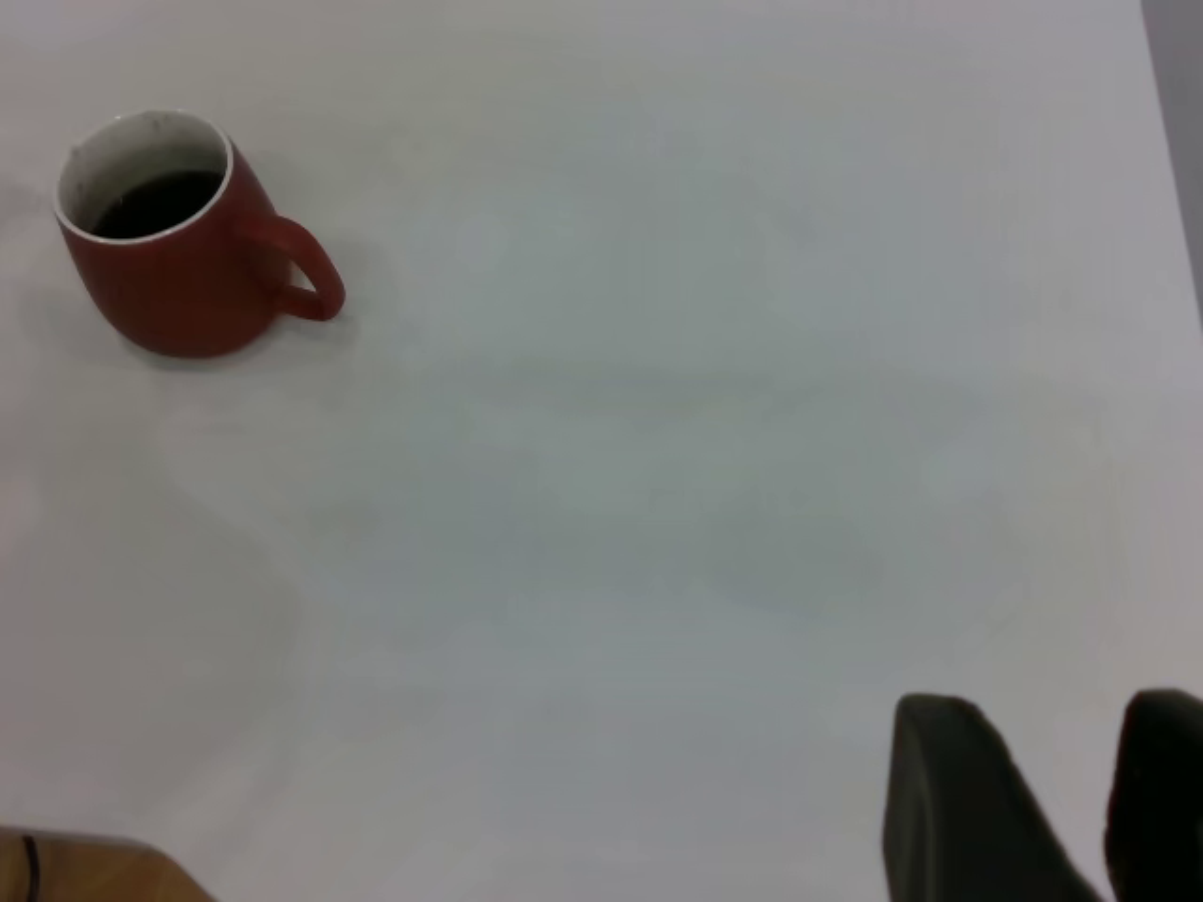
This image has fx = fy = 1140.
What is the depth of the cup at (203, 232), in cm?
55.1
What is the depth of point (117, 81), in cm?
66.2
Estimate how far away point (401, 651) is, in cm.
49.1
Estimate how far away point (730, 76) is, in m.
0.662
